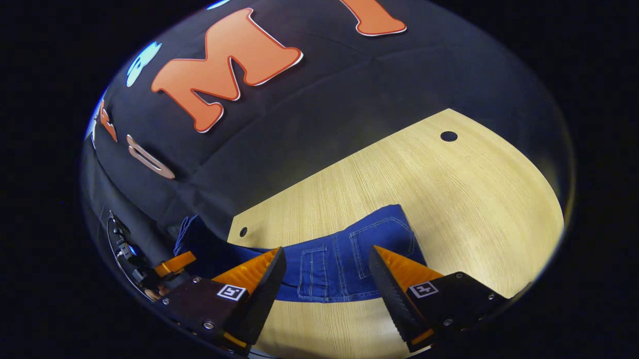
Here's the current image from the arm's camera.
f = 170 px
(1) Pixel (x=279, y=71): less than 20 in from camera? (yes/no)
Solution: Yes.
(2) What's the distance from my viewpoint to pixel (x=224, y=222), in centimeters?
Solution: 71.8 cm.
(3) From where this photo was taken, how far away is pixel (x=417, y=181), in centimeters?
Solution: 34.7 cm.
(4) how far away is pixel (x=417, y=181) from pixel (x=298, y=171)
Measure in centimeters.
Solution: 38.5 cm.
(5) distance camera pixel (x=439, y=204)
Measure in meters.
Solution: 0.275 m.
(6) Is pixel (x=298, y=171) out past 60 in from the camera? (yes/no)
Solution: No.
